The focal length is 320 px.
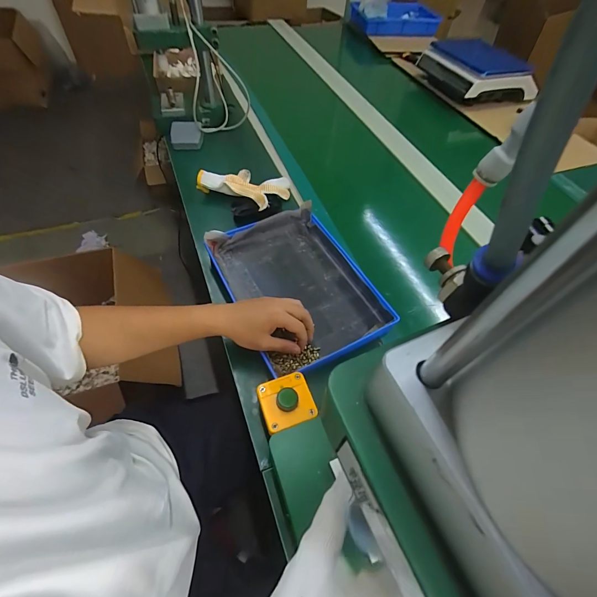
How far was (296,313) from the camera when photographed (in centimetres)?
49.2

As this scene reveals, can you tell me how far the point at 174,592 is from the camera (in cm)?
40.7

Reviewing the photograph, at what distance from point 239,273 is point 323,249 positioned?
0.592 ft

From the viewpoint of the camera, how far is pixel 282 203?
2.517 ft

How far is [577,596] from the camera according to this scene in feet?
0.252

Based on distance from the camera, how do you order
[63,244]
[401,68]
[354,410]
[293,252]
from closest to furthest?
[354,410] → [293,252] → [401,68] → [63,244]

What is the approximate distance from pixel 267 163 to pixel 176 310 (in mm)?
547

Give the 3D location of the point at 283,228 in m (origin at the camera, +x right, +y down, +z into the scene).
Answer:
(-0.031, -0.150, 0.685)

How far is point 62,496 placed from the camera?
10.04 inches

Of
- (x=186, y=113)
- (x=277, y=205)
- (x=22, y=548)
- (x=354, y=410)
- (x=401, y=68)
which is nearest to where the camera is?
(x=354, y=410)

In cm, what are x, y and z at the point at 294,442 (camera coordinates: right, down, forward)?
(-0.4, 18.0, 40.0)

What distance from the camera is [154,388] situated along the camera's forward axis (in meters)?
0.940

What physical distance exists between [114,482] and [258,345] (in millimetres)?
225

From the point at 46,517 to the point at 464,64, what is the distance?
4.604 ft

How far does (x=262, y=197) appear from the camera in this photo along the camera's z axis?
0.724m

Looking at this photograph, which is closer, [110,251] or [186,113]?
[186,113]

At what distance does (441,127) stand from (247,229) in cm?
115.1

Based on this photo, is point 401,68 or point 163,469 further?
point 401,68

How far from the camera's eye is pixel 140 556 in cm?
31.3

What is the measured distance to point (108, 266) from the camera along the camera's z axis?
112.6 centimetres

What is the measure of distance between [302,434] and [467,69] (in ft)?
4.062

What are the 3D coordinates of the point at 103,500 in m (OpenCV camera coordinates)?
(-0.180, 0.186, 0.293)
